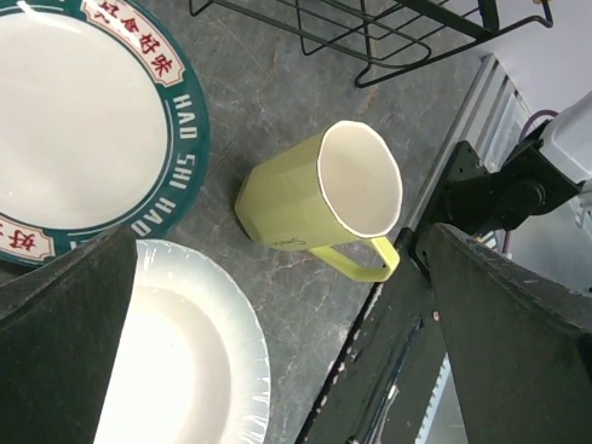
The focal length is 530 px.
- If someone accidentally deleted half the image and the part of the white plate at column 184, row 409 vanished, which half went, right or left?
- Left.
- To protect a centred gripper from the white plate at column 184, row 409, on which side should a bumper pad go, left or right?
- Left.
